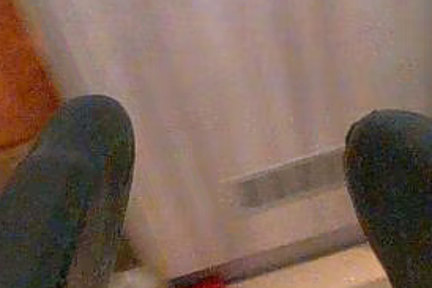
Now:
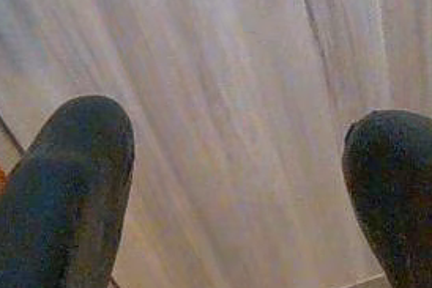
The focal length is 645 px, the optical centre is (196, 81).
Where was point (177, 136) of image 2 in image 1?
[154, 13]
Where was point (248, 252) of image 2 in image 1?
[203, 124]
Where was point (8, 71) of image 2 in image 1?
out of view
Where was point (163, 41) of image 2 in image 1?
out of view
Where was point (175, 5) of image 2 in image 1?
out of view
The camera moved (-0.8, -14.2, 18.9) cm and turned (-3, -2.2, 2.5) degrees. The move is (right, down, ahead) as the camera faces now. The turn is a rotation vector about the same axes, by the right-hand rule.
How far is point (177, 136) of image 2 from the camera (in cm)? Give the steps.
Match in image 1: (154, 13)
Lens distortion: small
Corrected for the turn = (154, 13) rotated by (3, 2.2, -2.5) degrees = (175, -20)
Disparity in y = -20 − 136 = -156 px
Pixels from centre = -20 − 81 = -101 px
Depth = (focal length × move down − pixels from centre × move ahead) ÷ disparity = (645 × (-14.2) − (-101) × 18.9) ÷ (-156) = (-9159 − (-1908.9)) ÷ (-156) = -7250.1 ÷ (-156) = 46.5 cm
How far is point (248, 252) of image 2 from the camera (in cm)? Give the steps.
Match in image 1: (203, 124)
Lens distortion: small
Corrected for the turn = (203, 124) rotated by (3, 2.2, -2.5) degrees = (229, 89)
Disparity in y = 89 − 252 = -163 px
Pixels from centre = 89 − 81 = 8 px
Depth = (focal length × move down − pixels from centre × move ahead) ÷ disparity = (645 × (-14.2) − 8 × 18.9) ÷ (-163) = (-9159 − 151.2) ÷ (-163) = -9310.2 ÷ (-163) = 57.1 cm
